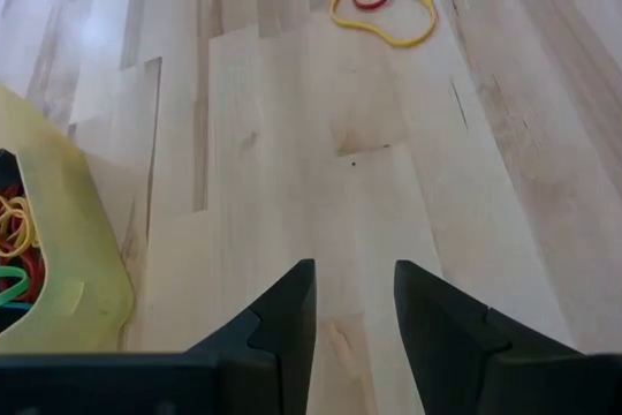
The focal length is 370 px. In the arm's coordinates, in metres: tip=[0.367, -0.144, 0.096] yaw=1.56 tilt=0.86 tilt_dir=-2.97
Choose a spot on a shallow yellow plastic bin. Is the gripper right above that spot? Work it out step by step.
Shallow yellow plastic bin: pixel (74, 321)
Where the gripper would land: (380, 331)
Error right in the picture ≈ -0.148 m
Error up in the picture ≈ 0.004 m
Picture right, in the arm's axes = (cos(yaw), sin(yaw)) = (cos(1.56), sin(1.56)) = (0.011, 1.000)
Picture up, in the arm's axes = (-sin(yaw), cos(yaw)) = (-1.000, 0.011)
Move = error right · picture right + error up · picture up = -0.148 · (0.011, 1.000) + 0.004 · (-1.000, 0.011) = (-0.006, -0.148) m
New position = tip + move = (0.367, -0.144) + (-0.006, -0.148) = (0.361, -0.292) m
Distance to move = √((-0.006)² + (-0.148)²) = 0.148 m
Lined up (within 0.02 m)? 0.148 ≥ 0.02, so no
